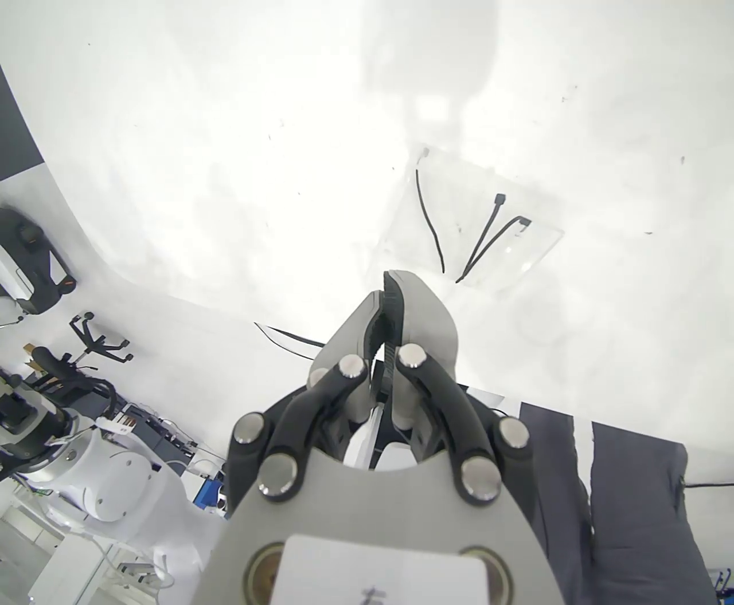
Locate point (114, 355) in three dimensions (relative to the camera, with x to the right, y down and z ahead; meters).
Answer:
(-2.342, 0.591, 2.273)

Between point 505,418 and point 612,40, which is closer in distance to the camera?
point 505,418

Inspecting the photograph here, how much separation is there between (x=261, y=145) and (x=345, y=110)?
7.1 centimetres

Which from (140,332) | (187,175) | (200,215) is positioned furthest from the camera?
(140,332)

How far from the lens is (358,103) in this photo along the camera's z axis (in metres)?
0.166

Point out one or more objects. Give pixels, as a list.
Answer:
- clear tray (538, 240)
- zip ties (502, 197)

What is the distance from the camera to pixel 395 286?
0.115m

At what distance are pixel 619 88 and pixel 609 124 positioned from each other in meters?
0.017

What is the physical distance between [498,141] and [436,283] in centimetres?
11.4

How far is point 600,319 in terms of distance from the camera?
221 mm

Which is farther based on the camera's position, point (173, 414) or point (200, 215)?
point (173, 414)

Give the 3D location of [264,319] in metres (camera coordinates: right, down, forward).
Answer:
(-0.139, 0.037, 0.336)

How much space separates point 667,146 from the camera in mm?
141

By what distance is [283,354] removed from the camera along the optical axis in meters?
1.849

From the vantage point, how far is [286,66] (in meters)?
0.161

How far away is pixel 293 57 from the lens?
0.158m

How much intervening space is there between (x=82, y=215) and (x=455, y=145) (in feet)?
1.408

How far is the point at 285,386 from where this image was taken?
6.938 feet
